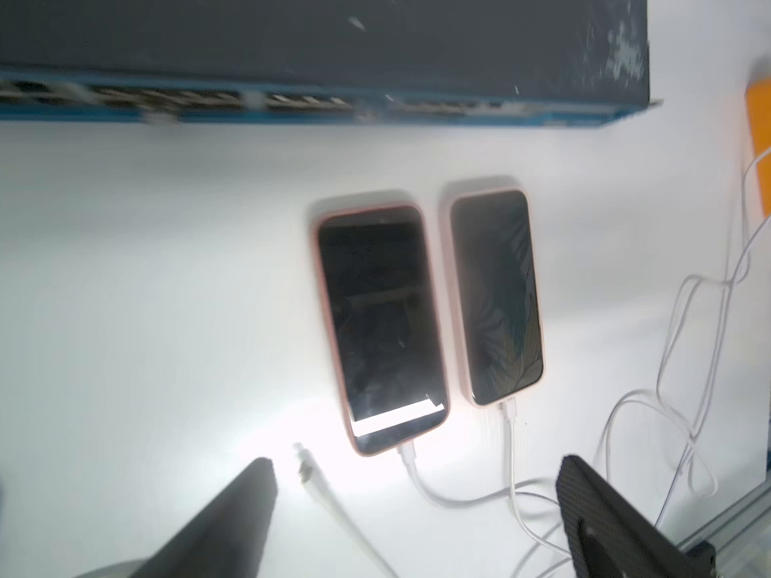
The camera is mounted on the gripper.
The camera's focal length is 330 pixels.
The phone at (371, 243) measures seventy-three millimetres across.
The real-world length of the phone at (371, 243) comes to approximately one hundred forty-eight millimetres.
